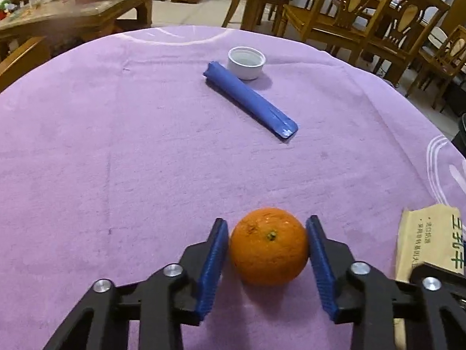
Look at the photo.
**Question:** Picture-wise, is the white cap at (247, 62) up or down from the orange at (269, 246)?
**Answer:** up

**Question:** Is the orange at (269, 246) narrower than 2 centimetres or not? Write 1 for yes and 0 for no.
**Answer:** 0

**Question:** relative to the camera, is the orange at (269, 246) farther or closer than the white cap at (247, 62)?
**Answer:** closer

**Question:** Compared with the orange at (269, 246), is the blue tube closer to the camera or farther from it?
**Answer:** farther

**Question:** For moving the orange at (269, 246) to the blue tube, state the direction in the image: up or down.
**Answer:** up

